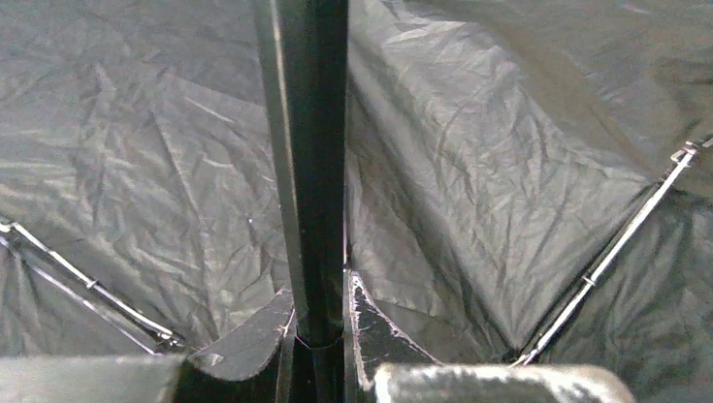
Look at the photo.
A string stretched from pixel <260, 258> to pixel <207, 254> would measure 1.4 inches.
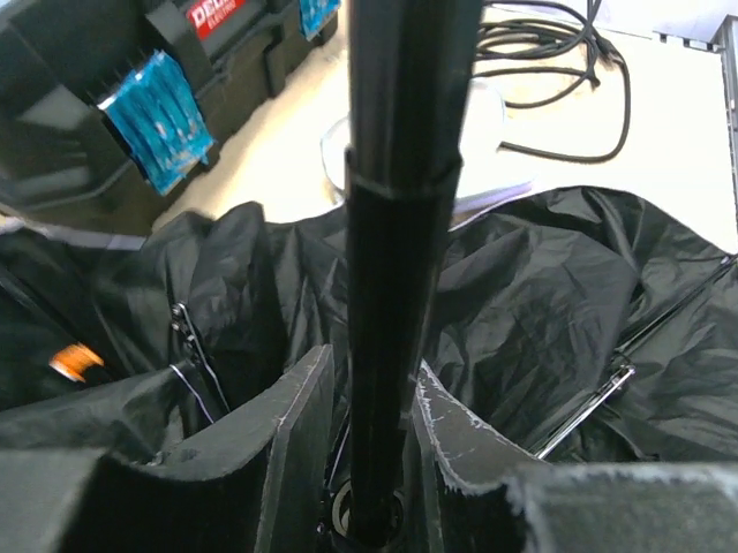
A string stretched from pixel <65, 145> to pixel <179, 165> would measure 3.5 inches.
